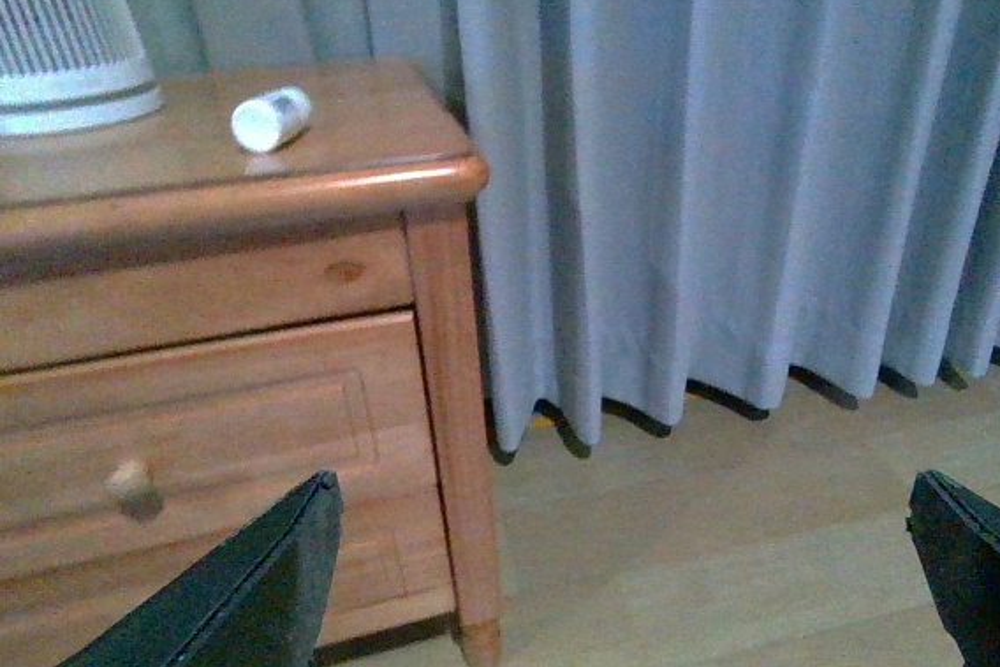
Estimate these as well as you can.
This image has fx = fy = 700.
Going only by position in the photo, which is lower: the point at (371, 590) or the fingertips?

the point at (371, 590)

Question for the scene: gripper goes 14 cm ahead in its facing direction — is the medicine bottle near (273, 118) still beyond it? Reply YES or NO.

YES

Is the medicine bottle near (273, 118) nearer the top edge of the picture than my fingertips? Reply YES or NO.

YES

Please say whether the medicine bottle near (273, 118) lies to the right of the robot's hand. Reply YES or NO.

NO

